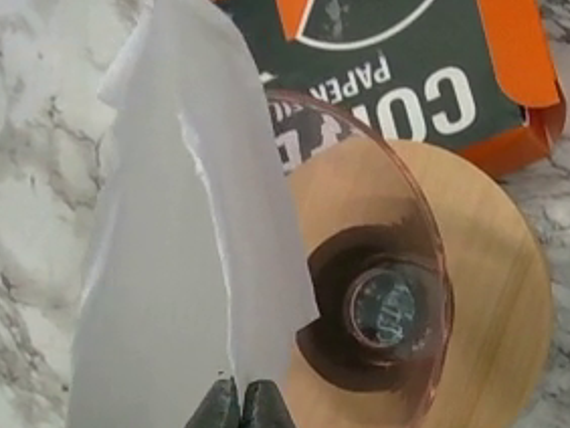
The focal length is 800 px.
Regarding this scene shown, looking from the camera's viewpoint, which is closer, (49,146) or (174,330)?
(174,330)

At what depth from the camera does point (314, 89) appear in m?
0.36

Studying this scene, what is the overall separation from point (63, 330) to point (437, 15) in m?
0.29

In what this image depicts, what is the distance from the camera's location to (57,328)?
0.49 metres

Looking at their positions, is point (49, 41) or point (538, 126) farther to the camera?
point (49, 41)

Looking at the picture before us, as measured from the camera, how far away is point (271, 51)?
1.224ft

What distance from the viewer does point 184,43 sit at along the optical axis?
144mm

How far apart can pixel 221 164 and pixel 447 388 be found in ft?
0.48

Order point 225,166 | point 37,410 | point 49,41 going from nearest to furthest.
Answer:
point 225,166 < point 37,410 < point 49,41

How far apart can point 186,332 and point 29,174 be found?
0.41 metres

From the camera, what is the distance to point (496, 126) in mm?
320

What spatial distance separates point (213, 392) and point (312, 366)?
0.502 ft

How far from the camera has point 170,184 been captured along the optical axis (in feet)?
0.47

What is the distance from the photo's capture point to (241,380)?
0.14 meters

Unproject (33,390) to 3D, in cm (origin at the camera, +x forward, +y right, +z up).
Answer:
(49.0, -15.9, -11.1)

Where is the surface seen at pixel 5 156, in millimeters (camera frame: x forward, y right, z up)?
(533, -187, 38)

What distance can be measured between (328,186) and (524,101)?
8.9 centimetres

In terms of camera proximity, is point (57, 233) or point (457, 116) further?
point (57, 233)

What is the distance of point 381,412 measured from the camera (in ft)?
0.87

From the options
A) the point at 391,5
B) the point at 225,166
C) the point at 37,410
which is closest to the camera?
the point at 225,166

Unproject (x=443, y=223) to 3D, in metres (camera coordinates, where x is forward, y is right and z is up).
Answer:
(0.267, 0.053, -0.003)

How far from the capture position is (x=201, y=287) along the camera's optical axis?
0.14 meters

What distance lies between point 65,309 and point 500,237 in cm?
31.2
